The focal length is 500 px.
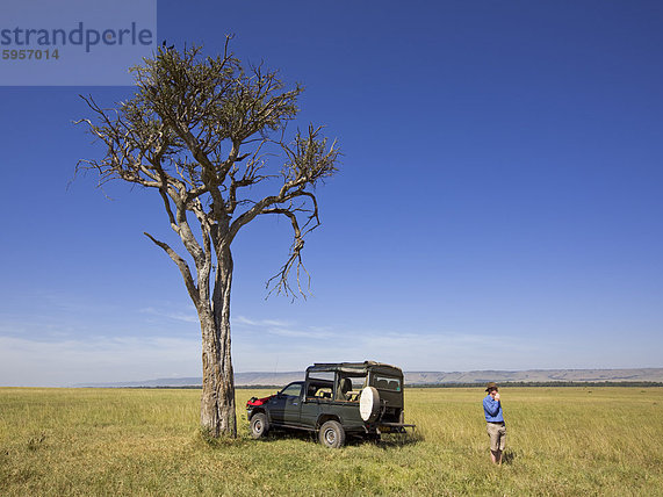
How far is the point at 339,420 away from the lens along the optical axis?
14338 mm

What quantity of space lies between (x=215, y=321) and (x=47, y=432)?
6.18m

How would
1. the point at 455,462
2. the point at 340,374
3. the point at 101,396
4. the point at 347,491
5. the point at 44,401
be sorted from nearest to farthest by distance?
the point at 347,491 → the point at 455,462 → the point at 340,374 → the point at 44,401 → the point at 101,396

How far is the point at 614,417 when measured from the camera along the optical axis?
2906 cm

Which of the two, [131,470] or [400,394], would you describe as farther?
[400,394]

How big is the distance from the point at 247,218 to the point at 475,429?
39.9 ft

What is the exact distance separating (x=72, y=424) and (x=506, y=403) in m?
39.4

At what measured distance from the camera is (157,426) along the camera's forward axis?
18649 mm

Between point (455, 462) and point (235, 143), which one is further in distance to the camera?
point (235, 143)

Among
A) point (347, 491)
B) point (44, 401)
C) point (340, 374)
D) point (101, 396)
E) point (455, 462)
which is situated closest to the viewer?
point (347, 491)

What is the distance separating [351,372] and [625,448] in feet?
26.8

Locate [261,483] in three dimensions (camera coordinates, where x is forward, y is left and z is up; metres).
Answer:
(9.53, 1.32, -4.46)

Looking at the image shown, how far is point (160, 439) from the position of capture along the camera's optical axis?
1407cm

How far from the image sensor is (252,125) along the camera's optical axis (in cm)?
1663

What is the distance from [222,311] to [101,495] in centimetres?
814

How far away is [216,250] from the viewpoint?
54.5ft

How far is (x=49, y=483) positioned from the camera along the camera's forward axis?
28.8 ft

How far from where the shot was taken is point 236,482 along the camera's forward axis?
31.1ft

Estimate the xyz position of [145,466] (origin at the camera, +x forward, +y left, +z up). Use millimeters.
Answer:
(10627, 3938, -4609)

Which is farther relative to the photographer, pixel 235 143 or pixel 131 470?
pixel 235 143

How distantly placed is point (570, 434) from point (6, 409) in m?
27.6

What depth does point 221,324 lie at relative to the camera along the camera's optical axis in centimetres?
1594

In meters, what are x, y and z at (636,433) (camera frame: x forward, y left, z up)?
(18.23, -11.05, -6.70)
